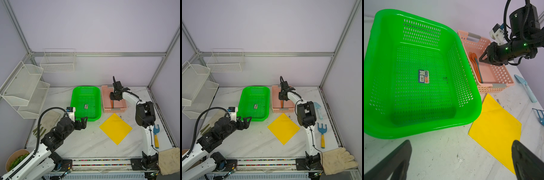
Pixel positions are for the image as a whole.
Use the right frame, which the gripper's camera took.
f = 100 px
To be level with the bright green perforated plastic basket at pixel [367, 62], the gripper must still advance 14.9 cm.
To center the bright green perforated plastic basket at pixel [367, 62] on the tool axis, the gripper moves 19.2 cm left and 4.0 cm up.
